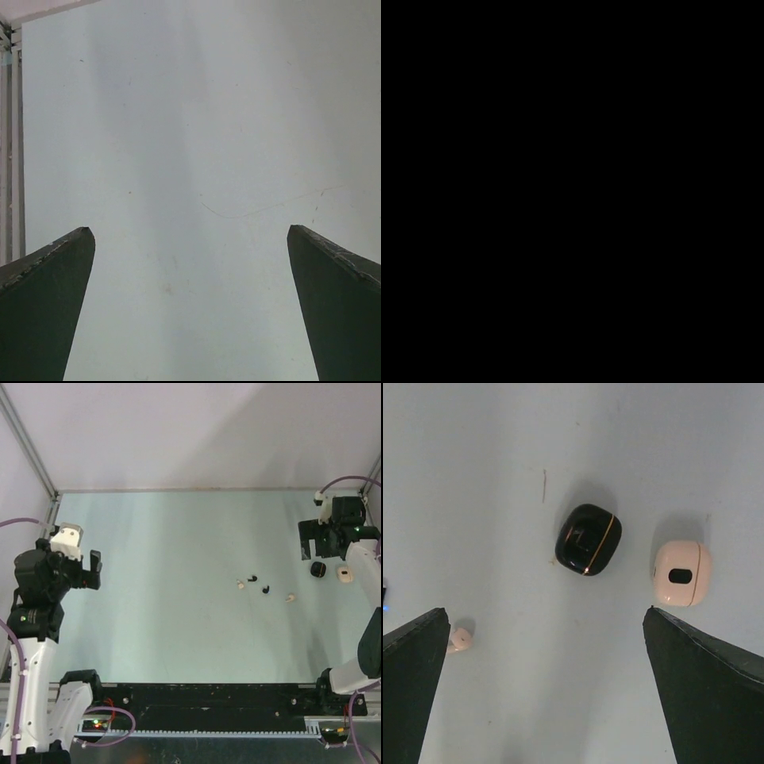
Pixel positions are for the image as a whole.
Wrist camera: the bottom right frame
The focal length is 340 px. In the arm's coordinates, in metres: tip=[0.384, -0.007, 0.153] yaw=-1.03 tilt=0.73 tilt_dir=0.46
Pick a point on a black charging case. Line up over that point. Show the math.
Black charging case: pixel (587, 539)
Where the gripper would land: (535, 569)
Error right in the image ≈ 0.039 m
Error up in the image ≈ 0.026 m
Image right, in the arm's axes = (cos(yaw), sin(yaw)) = (cos(-1.03), sin(-1.03)) = (0.515, -0.857)
Image up, in the arm's axes = (-sin(yaw), cos(yaw)) = (0.857, 0.515)
Move = error right × image right + error up × image up = 0.039 × (0.515, -0.857) + 0.026 × (0.857, 0.515) = (0.042, -0.020) m
New position = tip + move = (0.384, -0.007) + (0.042, -0.020) = (0.426, -0.027) m
Length of the move = √(0.042² + (-0.020)²) = 0.047 m
Already lined up (within 0.02 m)? 0.047 ≥ 0.02, so no
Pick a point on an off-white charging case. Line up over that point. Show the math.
Off-white charging case: pixel (680, 572)
Where the gripper would land: (535, 569)
Error right in the image ≈ 0.114 m
Error up in the image ≈ -0.001 m
Image right, in the arm's axes = (cos(yaw), sin(yaw)) = (cos(-1.03), sin(-1.03)) = (0.515, -0.857)
Image up, in the arm's axes = (-sin(yaw), cos(yaw)) = (0.857, 0.515)
Move = error right × image right + error up × image up = 0.114 × (0.515, -0.857) + (-0.001) × (0.857, 0.515) = (0.058, -0.098) m
New position = tip + move = (0.384, -0.007) + (0.058, -0.098) = (0.442, -0.105) m
Length of the move = √(0.058² + (-0.098)²) = 0.114 m
Already lined up (within 0.02 m)? 0.114 ≥ 0.02, so no
